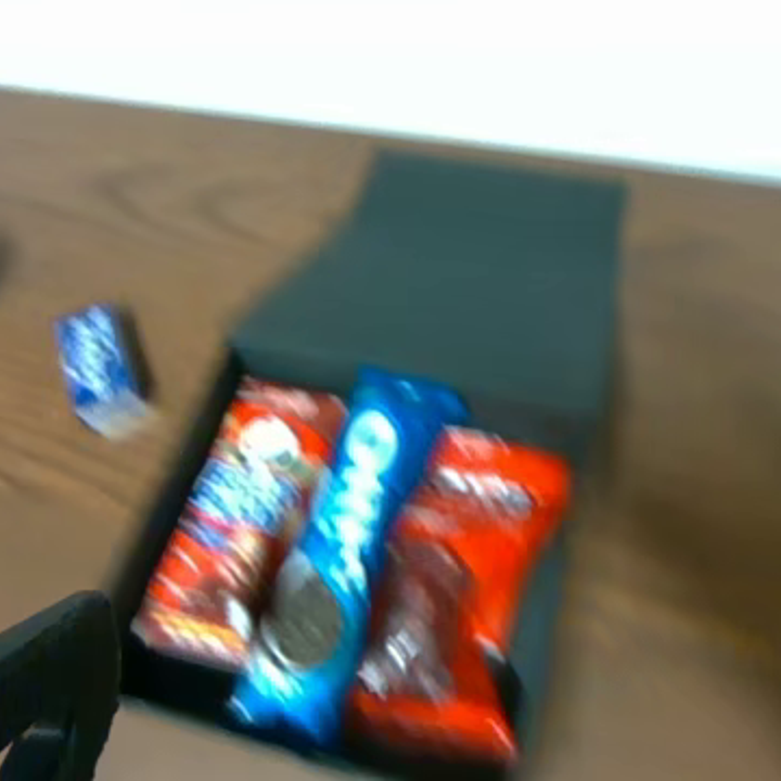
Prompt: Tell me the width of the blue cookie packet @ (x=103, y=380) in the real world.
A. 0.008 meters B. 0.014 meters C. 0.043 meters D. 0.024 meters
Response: C.

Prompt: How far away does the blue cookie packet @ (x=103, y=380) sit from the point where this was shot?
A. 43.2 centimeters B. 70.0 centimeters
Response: A.

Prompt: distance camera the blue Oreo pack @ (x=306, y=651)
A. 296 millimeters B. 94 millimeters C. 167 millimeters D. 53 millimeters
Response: A.

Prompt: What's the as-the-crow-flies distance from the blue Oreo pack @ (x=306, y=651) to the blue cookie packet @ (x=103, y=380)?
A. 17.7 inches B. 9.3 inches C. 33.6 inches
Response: B.

